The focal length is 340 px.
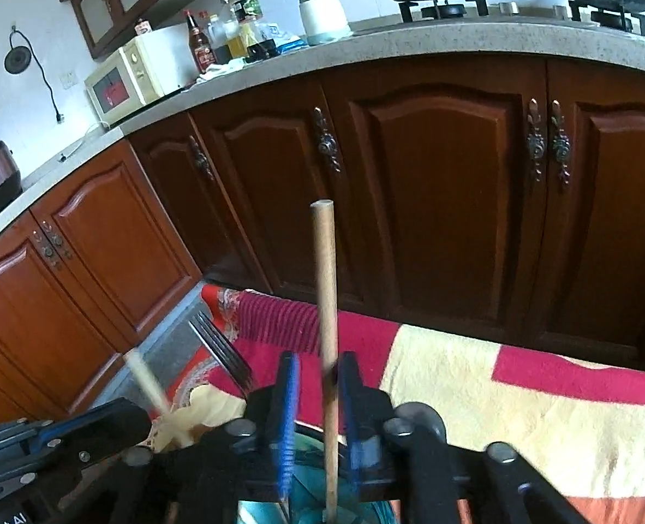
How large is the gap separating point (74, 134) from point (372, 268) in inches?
57.72

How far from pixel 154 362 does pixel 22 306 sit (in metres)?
0.568

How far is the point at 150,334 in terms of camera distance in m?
1.185

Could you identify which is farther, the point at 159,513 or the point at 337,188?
the point at 337,188

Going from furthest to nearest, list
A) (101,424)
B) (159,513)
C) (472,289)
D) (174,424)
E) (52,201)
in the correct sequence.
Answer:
(52,201) → (472,289) → (174,424) → (101,424) → (159,513)

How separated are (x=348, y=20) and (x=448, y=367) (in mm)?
1111

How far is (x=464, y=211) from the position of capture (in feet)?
2.001

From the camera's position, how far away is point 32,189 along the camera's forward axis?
28.46 inches

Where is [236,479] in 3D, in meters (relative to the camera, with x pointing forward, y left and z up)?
(0.063, 0.019, -0.049)

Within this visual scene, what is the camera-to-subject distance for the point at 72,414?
886mm

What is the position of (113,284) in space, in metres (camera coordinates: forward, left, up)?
(1.024, 0.734, -0.071)

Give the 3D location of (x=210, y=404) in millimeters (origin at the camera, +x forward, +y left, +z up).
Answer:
(353, 130, -166)

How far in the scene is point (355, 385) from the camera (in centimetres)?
10.1

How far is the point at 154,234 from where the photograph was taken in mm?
1142

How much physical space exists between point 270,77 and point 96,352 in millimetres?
1062

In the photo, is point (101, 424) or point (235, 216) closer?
point (101, 424)

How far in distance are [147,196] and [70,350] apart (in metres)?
0.617

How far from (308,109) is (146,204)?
0.766m

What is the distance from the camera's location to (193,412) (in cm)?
35.0

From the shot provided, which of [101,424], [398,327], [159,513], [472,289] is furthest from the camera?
[472,289]

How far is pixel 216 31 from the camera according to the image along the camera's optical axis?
0.886 meters

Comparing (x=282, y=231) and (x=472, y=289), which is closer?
(x=472, y=289)

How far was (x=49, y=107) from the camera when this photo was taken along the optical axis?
1.039 m
